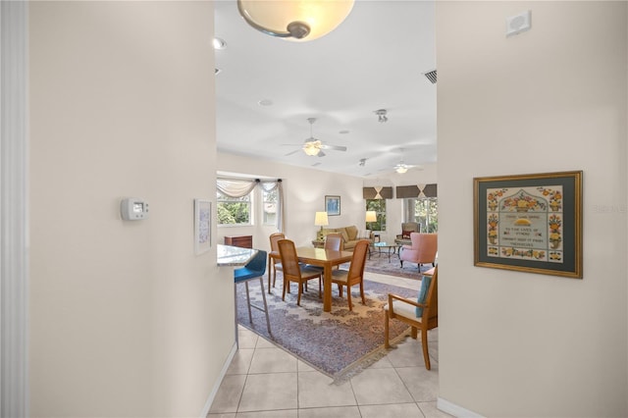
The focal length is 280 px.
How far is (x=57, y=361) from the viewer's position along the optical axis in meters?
0.84

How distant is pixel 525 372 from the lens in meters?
1.69

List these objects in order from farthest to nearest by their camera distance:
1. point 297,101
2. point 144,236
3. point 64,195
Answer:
point 297,101
point 144,236
point 64,195

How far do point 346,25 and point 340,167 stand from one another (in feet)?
19.0

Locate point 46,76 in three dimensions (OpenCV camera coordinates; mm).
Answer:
(-770, -383, 813)

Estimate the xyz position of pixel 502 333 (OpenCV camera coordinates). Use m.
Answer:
(1.17, 0.77, 1.75)

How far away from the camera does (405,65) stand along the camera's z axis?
3.00 metres

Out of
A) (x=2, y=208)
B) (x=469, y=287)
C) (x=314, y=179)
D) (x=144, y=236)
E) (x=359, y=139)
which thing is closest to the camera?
(x=2, y=208)

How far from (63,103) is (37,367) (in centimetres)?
77

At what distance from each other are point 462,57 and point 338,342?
2.73 m

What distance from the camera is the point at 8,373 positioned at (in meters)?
0.71

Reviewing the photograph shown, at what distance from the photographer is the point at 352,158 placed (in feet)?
24.0

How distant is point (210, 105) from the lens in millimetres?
2234

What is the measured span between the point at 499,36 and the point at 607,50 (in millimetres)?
525

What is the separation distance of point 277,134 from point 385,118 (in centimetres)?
197

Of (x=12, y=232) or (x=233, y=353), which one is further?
(x=233, y=353)

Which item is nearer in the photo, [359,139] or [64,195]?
[64,195]

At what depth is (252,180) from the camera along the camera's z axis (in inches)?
273

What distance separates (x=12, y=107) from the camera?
2.34 ft

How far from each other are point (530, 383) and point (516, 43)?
2.01 m

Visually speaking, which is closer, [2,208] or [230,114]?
[2,208]

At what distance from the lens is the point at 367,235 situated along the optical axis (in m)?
9.62

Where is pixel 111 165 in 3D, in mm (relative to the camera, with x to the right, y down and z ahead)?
(-762, -164, 1062)
